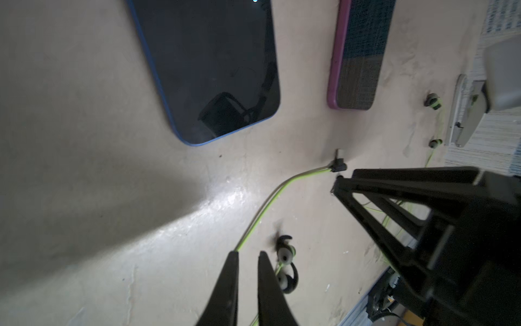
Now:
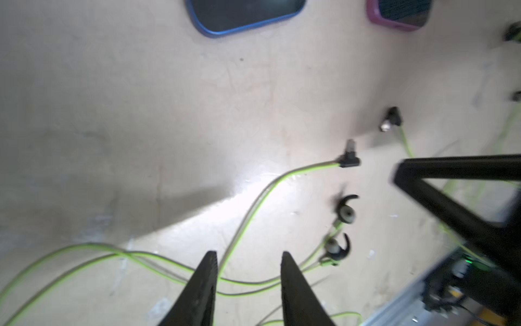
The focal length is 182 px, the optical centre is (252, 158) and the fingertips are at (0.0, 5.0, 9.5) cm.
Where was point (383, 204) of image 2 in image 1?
[337, 243]
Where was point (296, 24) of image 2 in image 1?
[270, 121]
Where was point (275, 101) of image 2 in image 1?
[249, 183]
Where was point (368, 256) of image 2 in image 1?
[325, 290]
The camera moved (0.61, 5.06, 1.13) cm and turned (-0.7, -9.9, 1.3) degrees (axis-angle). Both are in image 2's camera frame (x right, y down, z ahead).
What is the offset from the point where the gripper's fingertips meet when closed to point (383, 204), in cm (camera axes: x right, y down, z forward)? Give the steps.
In image 1: (337, 243)
Lens distortion: small
With the camera's turn undone = (337, 243) rotated by (0.7, 9.9, -1.3) degrees = (381, 247)
Parallax in y = 247 - 204 = 43 px
Pixels from centre = 247 - 158 = 89 px
Depth = (focal length · move down - pixels from centre · move ahead) / parallax = (182 · 5.06 - 89 · 1.13) / 43 = (920.92 - 100.57) / 43 = 820.35 / 43 = 19.1 cm
Right of the camera ≈ 13.8 cm
Down from the camera ≈ 4.5 cm
From the fingertips = (right, down, depth) - fingertips = (13.8, 4.5, 19.1) - (0.0, 5.0, 9.5) = (13.8, -0.5, 9.6) cm
Would the fingertips close on that exact spot? no
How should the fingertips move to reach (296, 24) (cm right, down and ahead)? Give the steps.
In image 1: (270, 121)
Lens distortion: small
With the camera's turn undone = (270, 121) rotated by (0.7, 9.9, -1.3) degrees = (302, 117)
Parallax in y = 117 - 24 = 93 px
Pixels from centre = 117 - 158 = -41 px
Depth = (focal length · move down - pixels from centre · move ahead) / parallax = (182 · 5.06 - (-41) · 1.13) / 93 = (920.92 - (-46.33)) / 93 = 967.25 / 93 = 10.4 cm
Right of the camera ≈ 2.5 cm
Down from the camera ≈ -7.2 cm
From the fingertips = (right, down, depth) - fingertips = (2.5, -7.2, 10.4) - (0.0, 5.0, 9.5) = (2.5, -12.2, 0.9) cm
Would the fingertips close on that exact spot? no
